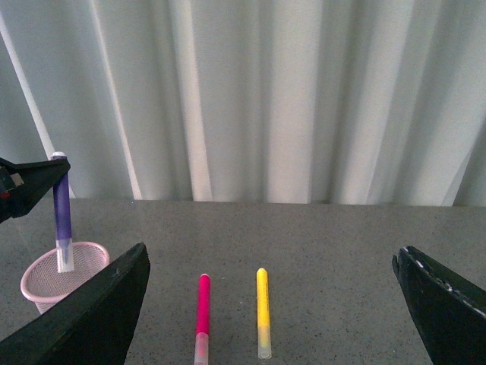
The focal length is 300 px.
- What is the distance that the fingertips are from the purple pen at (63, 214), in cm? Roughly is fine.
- approx. 31 centimeters
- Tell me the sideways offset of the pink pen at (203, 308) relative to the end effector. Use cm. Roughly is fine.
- 6 centimeters left
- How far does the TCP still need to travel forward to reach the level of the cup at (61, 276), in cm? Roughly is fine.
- approx. 18 centimeters
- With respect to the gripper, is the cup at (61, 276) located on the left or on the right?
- left
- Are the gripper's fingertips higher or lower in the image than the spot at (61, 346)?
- higher
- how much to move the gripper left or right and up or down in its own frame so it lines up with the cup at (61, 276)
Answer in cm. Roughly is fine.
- 23 centimeters left; 20 centimeters down
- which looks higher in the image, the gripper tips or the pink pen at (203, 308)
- the gripper tips
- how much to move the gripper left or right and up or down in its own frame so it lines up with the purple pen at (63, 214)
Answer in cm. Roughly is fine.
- 21 centimeters left; 12 centimeters down
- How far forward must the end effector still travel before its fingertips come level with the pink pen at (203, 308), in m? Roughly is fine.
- approx. 0.19 meters
